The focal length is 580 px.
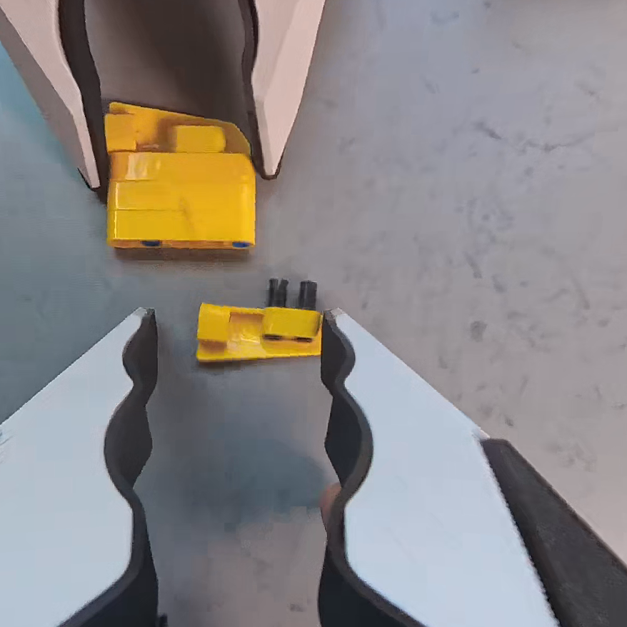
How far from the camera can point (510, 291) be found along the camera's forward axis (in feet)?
0.549

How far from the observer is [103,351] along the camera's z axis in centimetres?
11.0

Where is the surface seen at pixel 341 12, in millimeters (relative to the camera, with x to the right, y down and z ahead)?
(6, -84, 175)

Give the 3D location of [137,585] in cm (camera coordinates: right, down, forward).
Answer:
(-2.2, 3.4, 6.6)

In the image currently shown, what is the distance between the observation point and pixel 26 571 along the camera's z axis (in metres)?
0.064

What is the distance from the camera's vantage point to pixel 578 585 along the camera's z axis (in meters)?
0.072

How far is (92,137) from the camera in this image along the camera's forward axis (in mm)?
140

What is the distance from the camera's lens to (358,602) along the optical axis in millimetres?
68

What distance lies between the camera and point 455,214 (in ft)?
0.555

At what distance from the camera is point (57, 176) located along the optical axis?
156 millimetres

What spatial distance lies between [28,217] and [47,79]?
0.133 ft

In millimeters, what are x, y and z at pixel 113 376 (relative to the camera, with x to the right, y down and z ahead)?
(-38, 12, 103)

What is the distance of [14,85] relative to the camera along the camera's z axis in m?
0.159
